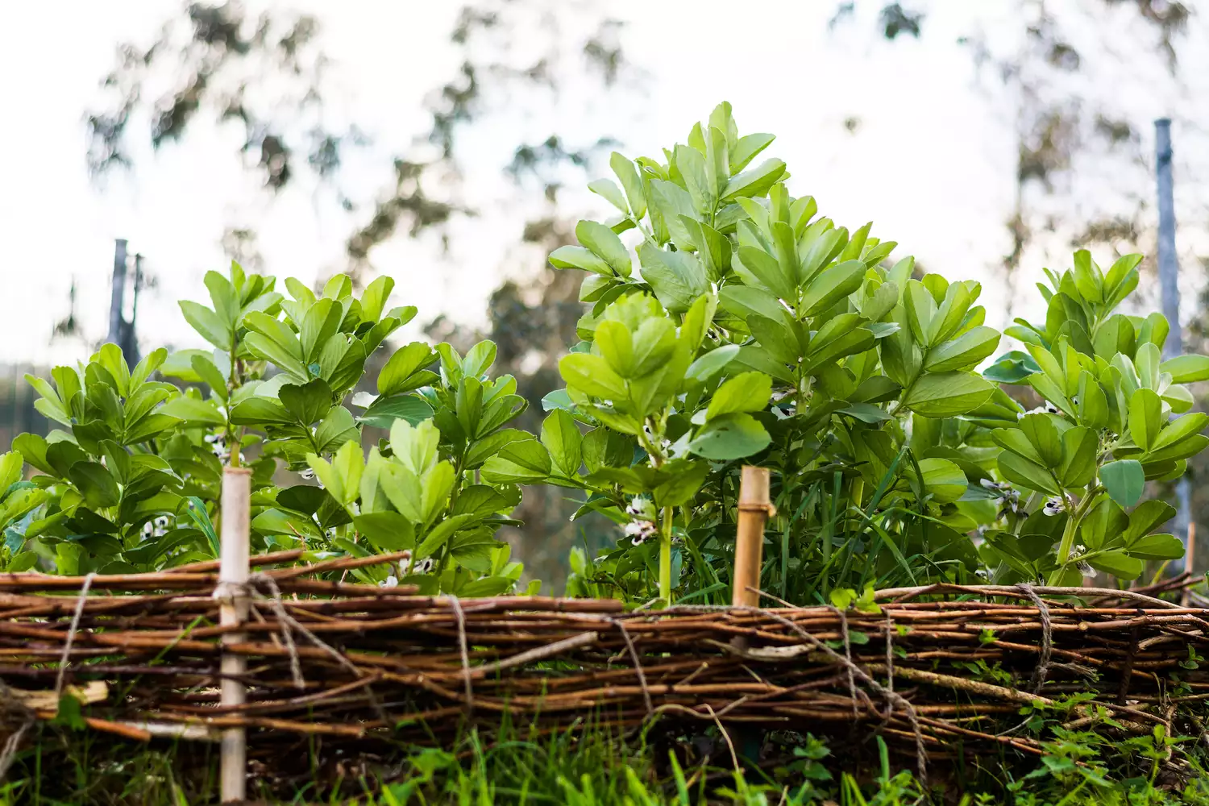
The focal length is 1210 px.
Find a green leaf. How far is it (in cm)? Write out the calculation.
Position in the image: (948, 394)
Opposite edges: (903, 399), (994, 388)
Size in the image = √((994 - 903)² + (399 - 388)²) = 92 px
Real size ≈ 7.9 cm
Distance = focal length · real size / size in the image = 1210 · 7.9 / 92 = 103.9 cm
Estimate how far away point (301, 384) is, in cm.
103.8
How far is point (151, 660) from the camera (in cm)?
84.8
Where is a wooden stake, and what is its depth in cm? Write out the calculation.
Position in the image: (751, 534)
Opposite edges: (745, 604), (756, 467)
Size in the image = √((756 - 745)² + (604 - 467)²) = 137 px
Real size ≈ 10.3 cm
Distance = focal length · real size / size in the image = 1210 · 10.3 / 137 = 91.0 cm
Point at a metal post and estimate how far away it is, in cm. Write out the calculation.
Position in the image: (1169, 295)
Opposite edges: (1162, 118), (1180, 571)
Size in the image = √((1180 - 1162)² + (571 - 118)²) = 453 px
Real size ≈ 103.5 cm
Distance = focal length · real size / size in the image = 1210 · 103.5 / 453 = 276.5 cm
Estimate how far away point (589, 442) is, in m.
1.055
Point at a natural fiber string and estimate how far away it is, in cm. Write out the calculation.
Position in the image: (72, 634)
Opposite edges: (56, 706), (89, 573)
Size in the image = √((89 - 56)² + (706 - 573)²) = 137 px
Real size ≈ 9.3 cm
Distance = focal length · real size / size in the image = 1210 · 9.3 / 137 = 82.1 cm
